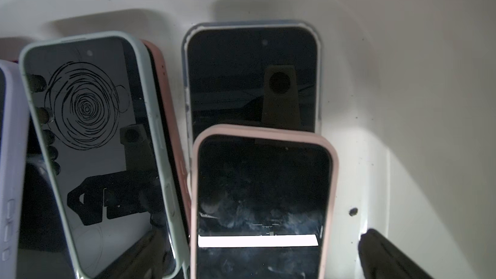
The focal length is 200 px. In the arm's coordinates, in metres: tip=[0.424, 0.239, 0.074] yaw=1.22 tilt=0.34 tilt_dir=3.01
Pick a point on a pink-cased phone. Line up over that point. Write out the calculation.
Pink-cased phone: pixel (261, 211)
Going straight down, the gripper lands at: (266, 222)
Error right in the picture ≈ -0.003 m
Error up in the picture ≈ 0.006 m
Picture right, in the arm's axes = (cos(yaw), sin(yaw)) = (cos(1.22), sin(1.22)) = (0.344, 0.939)
Picture up, in the arm's axes = (-sin(yaw), cos(yaw)) = (-0.939, 0.344)
Move = error right × picture right + error up × picture up = -0.003 × (0.344, 0.939) + 0.006 × (-0.939, 0.344) = (-0.007, -0.001) m
New position = tip + move = (0.424, 0.239) + (-0.007, -0.001) = (0.417, 0.238) m
Length of the move = √((-0.007)² + (-0.001)²) = 0.007 m
Already lined up (within 0.02 m)? 0.007 < 0.02, so yes
